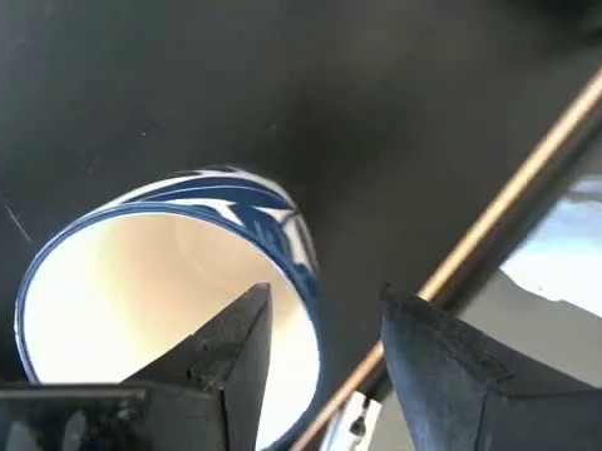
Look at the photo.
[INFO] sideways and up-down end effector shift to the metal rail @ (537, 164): 112 mm to the right and 17 mm up
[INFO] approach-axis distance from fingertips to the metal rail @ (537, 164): 102 mm
